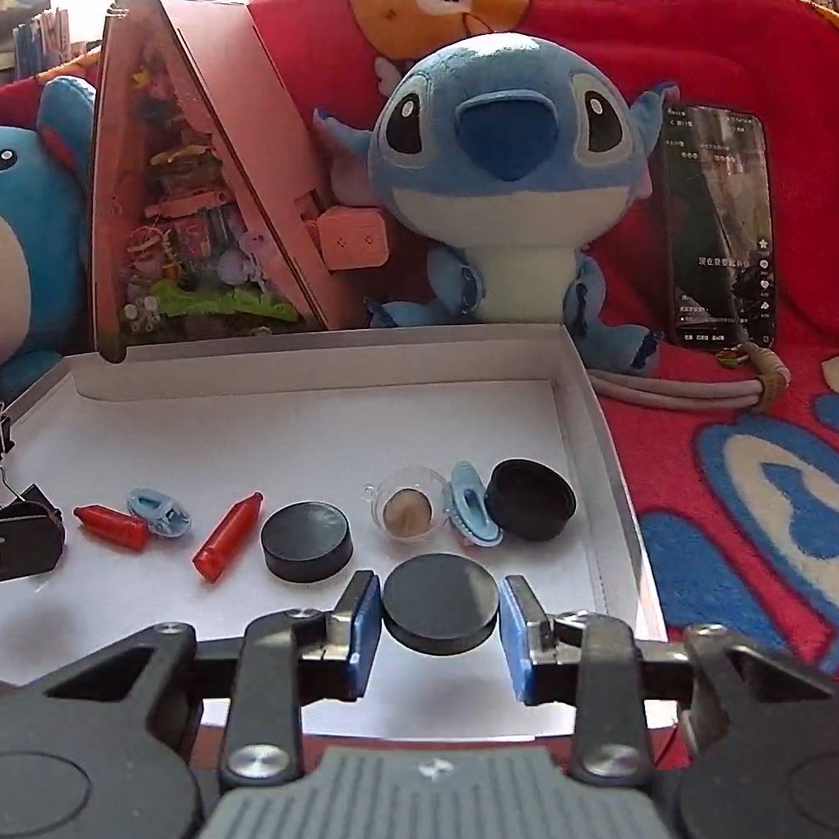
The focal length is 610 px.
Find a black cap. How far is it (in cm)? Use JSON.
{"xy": [303, 538], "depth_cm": 21.5}
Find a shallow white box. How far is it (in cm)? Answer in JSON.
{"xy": [312, 416], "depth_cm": 30.2}
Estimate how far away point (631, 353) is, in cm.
30.5
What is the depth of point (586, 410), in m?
0.248
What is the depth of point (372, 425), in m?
0.291
